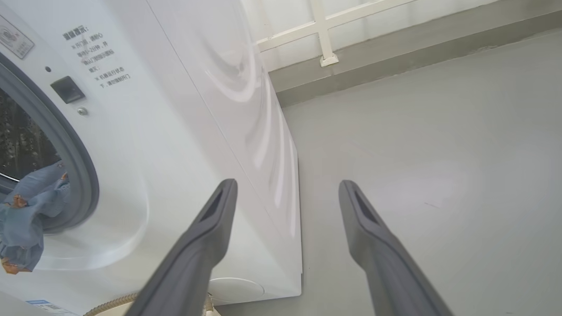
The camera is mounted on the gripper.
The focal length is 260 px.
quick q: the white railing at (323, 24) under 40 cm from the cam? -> no
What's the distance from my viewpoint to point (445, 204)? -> Maybe 53.1 cm.
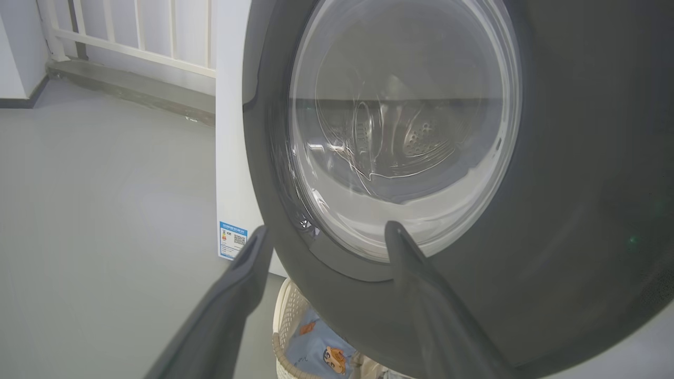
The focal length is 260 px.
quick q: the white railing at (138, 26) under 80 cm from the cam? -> no
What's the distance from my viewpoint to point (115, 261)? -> Maybe 58.3 cm.
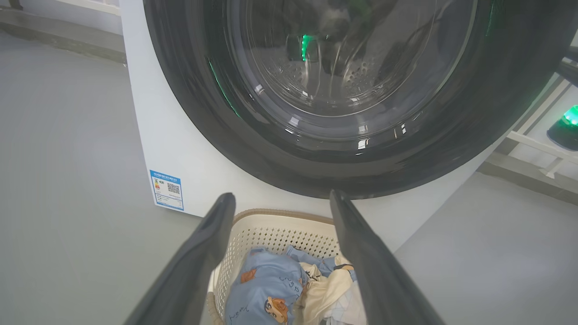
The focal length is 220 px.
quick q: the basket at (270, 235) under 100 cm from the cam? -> yes
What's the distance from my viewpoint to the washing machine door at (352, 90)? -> Maybe 35.3 cm.
